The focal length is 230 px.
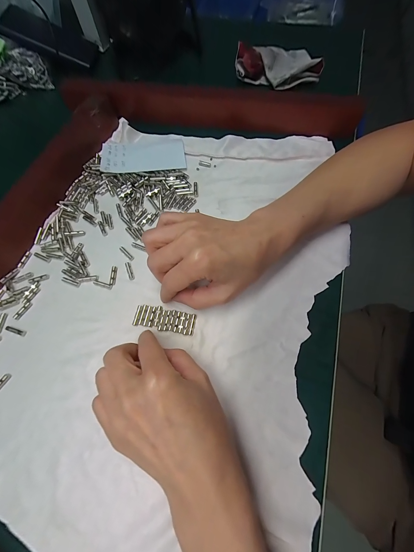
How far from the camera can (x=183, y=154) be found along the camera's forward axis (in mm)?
306

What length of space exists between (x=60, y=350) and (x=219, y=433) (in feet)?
0.556

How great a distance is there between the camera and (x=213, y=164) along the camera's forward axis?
0.989ft

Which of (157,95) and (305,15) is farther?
(305,15)

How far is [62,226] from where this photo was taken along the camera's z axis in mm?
272

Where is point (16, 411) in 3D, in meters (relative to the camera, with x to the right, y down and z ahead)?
(-0.170, 0.121, 0.208)

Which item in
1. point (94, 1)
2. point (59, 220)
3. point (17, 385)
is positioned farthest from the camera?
point (94, 1)

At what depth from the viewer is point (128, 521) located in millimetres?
173

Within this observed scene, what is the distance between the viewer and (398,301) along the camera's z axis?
0.558 meters

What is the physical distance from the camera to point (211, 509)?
13.2cm

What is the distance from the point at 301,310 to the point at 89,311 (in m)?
0.212

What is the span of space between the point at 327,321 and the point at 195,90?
0.319m

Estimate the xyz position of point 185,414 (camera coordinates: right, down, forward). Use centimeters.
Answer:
(-1.3, 8.6, 14.3)

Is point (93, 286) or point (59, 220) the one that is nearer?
point (93, 286)

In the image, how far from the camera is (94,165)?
0.979ft

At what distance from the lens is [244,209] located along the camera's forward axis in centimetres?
27.0

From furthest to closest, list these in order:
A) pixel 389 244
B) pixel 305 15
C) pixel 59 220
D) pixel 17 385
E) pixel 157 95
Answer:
pixel 305 15 > pixel 389 244 > pixel 157 95 > pixel 59 220 > pixel 17 385

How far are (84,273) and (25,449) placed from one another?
0.160 meters

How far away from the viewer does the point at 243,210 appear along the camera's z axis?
270 mm

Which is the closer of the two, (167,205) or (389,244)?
(167,205)

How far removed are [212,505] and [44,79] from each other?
566mm

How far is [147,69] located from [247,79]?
0.193m

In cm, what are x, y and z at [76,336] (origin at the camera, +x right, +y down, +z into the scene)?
(-12.8, 5.9, 22.8)
